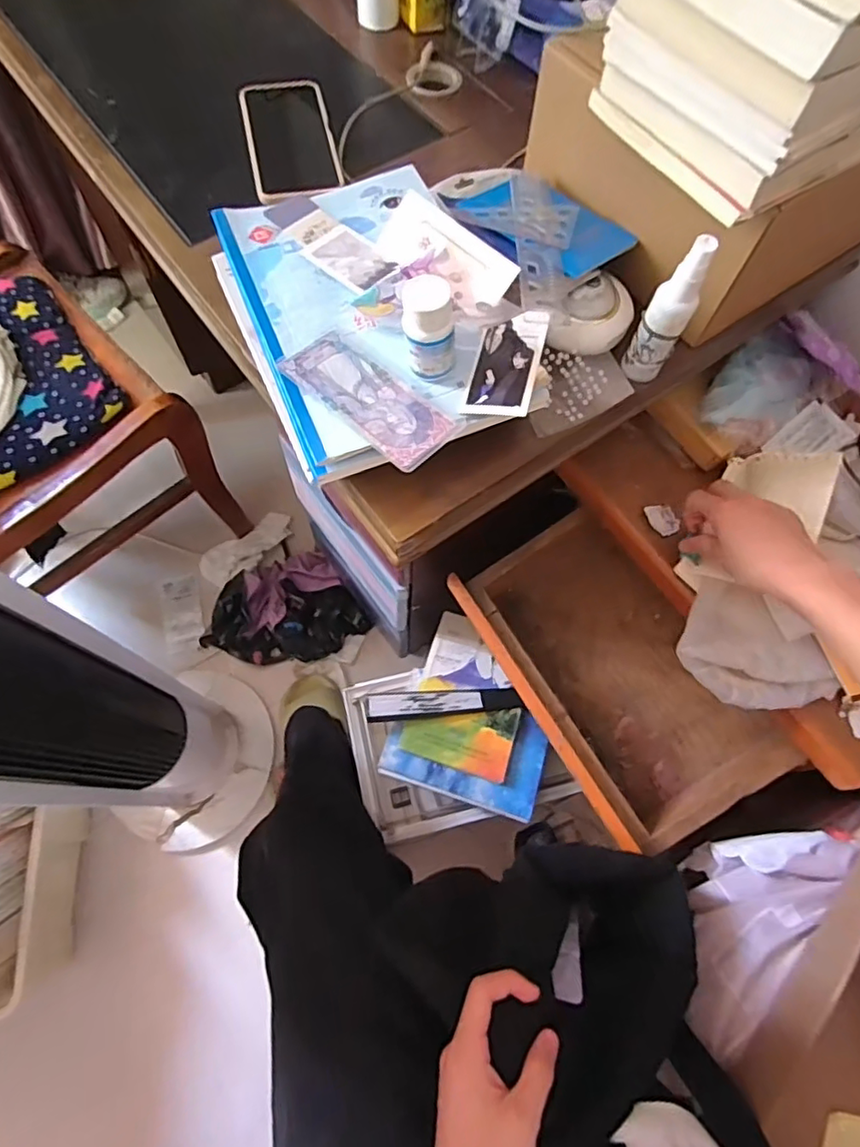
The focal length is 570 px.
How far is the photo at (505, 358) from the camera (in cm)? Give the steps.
Edge pixels: (522, 312), (495, 416)
Actual size ≈ 7.5 cm
Size in pixels = sqrt((522 - 495)^2 + (416 - 312)^2) = 107 px
Depth = focal length * actual size / size in pixels = 570 * 7.5 / 107 = 40.0 cm
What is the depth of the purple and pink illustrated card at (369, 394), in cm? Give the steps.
Edge pixels: (303, 349), (436, 452)
Actual size ≈ 11.8 cm
Size in pixels = sqrt((436 - 303)^2 + (452 - 349)^2) = 168 px
Depth = focal length * actual size / size in pixels = 570 * 11.8 / 168 = 40.0 cm
